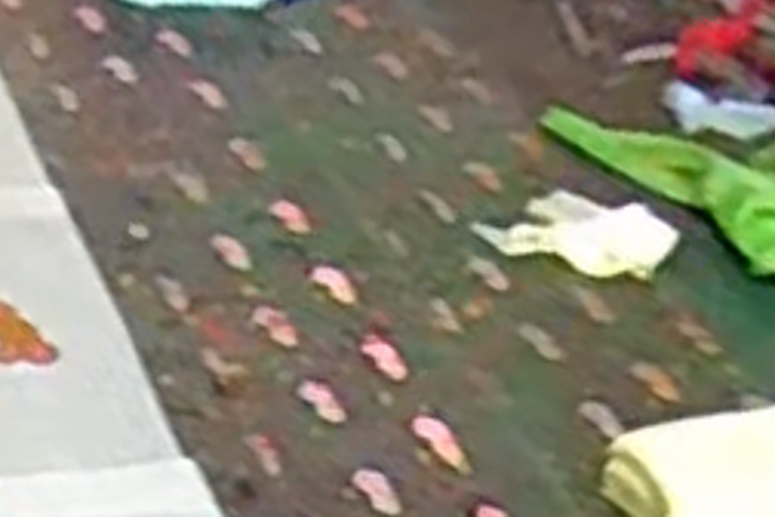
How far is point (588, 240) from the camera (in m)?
1.160
